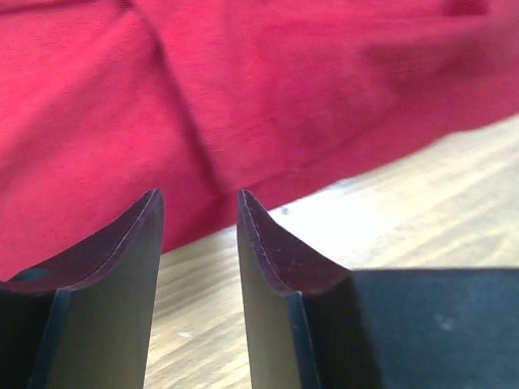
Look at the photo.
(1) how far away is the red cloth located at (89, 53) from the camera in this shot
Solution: approx. 16.1 cm
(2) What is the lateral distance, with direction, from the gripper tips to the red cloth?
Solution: 4.5 cm to the left
